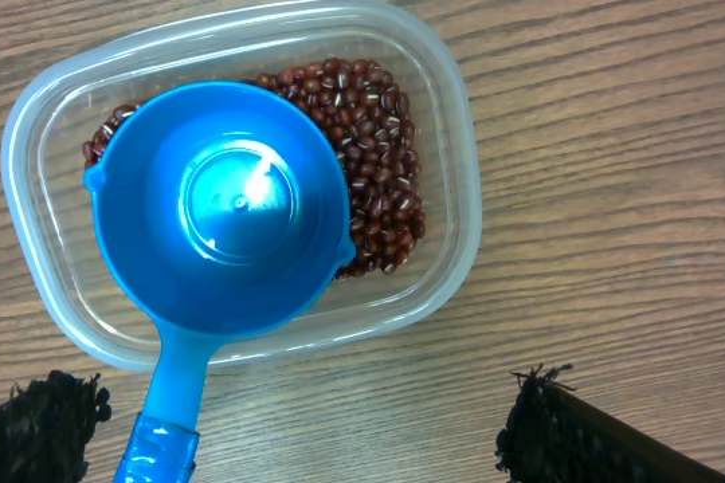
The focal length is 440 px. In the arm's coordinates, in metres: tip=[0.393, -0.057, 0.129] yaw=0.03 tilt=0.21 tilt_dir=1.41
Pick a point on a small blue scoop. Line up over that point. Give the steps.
Small blue scoop: pixel (216, 181)
Spot straight below the gripper: (300, 304)
Gap right in the picture ≈ -0.034 m
Gap up in the picture ≈ 0.038 m
Picture right, in the arm's axes = (cos(yaw), sin(yaw)) = (cos(0.03), sin(0.03)) = (1.000, 0.030)
Picture up, in the arm's axes = (-sin(yaw), cos(yaw)) = (-0.030, 1.000)
Move = gap right * picture right + gap up * picture up = -0.034 * (1.000, 0.030) + 0.038 * (-0.030, 1.000) = (-0.035, 0.037) m
Target = tip + move = (0.393, -0.057) + (-0.035, 0.037) = (0.358, -0.020) m
Length of the move = sqrt((-0.035)^2 + 0.037^2) = 0.051 m
Already lined up (within 0.02 m)? 0.051 >= 0.02, so no
